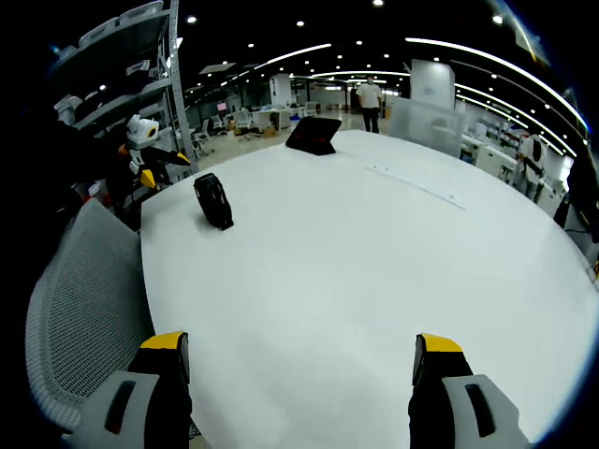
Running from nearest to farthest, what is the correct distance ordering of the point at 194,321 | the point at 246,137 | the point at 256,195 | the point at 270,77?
the point at 194,321, the point at 256,195, the point at 246,137, the point at 270,77

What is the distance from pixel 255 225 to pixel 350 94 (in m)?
6.401

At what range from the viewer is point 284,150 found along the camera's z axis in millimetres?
698

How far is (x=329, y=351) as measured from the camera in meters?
0.170

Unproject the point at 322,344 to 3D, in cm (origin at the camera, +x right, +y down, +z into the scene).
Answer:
(2.1, 10.6, 17.6)

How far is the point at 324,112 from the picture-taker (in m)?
4.998

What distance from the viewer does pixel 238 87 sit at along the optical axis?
4.788 meters

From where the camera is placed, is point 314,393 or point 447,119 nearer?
point 314,393

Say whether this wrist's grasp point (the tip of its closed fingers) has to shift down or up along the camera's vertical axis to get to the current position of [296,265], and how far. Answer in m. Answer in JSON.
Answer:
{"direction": "up", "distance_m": 0.026}

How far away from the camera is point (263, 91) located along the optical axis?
509.8cm

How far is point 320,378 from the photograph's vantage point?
0.149 meters

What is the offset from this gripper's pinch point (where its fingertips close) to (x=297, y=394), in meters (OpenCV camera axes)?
(-0.008, 0.079, 0.012)

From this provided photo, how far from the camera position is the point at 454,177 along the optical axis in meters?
0.497

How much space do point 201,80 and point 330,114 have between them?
419.9cm

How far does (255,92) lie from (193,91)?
6.782 ft

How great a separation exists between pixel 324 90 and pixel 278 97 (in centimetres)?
145.6

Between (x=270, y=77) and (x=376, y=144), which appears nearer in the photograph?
(x=376, y=144)

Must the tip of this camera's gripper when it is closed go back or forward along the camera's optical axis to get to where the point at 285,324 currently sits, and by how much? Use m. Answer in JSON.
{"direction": "forward", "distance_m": 0.071}

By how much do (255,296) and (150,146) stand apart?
1.441 ft

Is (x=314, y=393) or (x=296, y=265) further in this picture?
(x=296, y=265)

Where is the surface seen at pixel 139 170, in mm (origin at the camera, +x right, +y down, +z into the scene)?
(-344, -144, 301)

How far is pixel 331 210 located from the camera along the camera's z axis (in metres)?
0.354

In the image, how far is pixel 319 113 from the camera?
4.925 metres

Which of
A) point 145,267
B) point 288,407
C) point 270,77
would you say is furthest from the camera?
point 270,77

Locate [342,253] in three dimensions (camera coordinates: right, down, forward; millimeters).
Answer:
(57, 22, 271)

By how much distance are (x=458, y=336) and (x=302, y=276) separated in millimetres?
211

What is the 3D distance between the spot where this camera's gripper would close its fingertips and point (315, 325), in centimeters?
7.5
